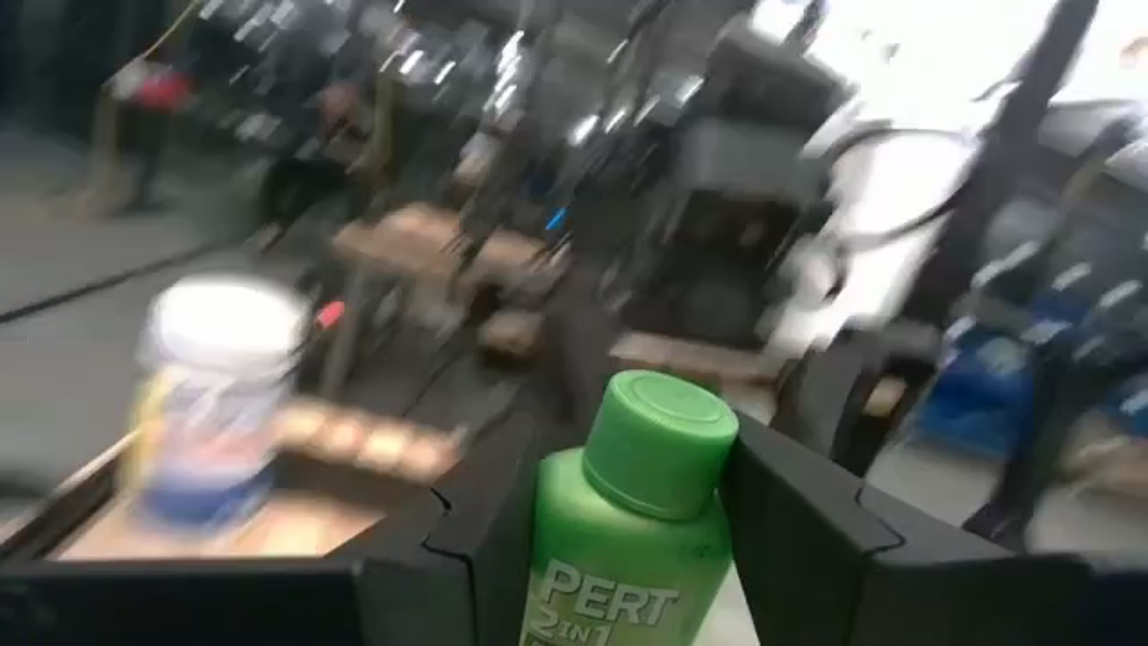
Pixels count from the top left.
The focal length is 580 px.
Operator: Is the cap at <664, 433> too wide to go between the gripper's fingers at their full opening of 0.04 meters?
Robot: Nope
Operator: Image-space vertical direction needed to move the green Pert bottle onto the cap at <664, 433>: up or down?
Robot: Up
